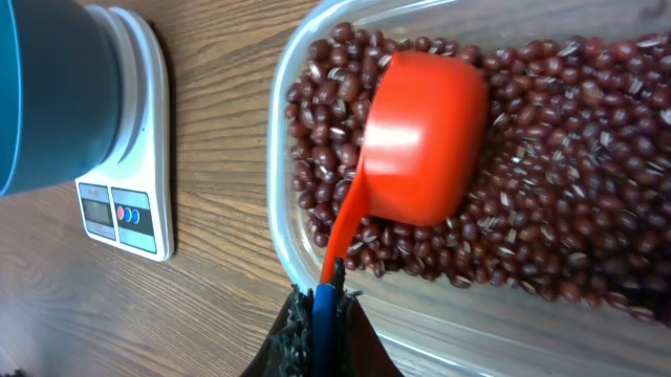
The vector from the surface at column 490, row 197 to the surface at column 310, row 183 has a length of 3in.
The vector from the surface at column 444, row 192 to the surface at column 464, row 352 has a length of 4in.
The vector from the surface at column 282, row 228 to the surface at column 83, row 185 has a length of 13in.
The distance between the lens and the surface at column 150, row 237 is 11in.
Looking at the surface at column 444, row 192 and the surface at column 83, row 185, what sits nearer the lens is the surface at column 444, row 192.
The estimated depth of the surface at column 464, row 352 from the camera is 7in.
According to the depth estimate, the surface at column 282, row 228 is 5in from the camera.
